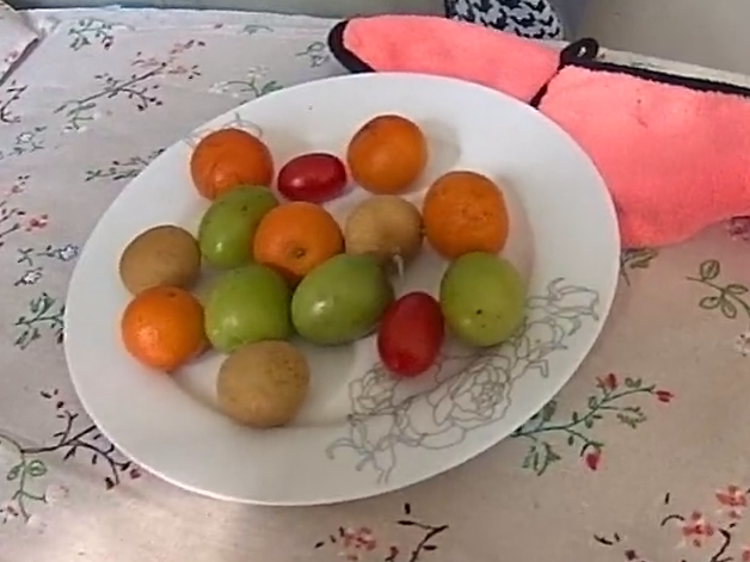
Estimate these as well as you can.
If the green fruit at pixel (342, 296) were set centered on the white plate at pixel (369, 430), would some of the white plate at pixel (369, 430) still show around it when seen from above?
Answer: Yes
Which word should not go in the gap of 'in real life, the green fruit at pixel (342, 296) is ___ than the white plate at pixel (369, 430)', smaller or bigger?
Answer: Bigger
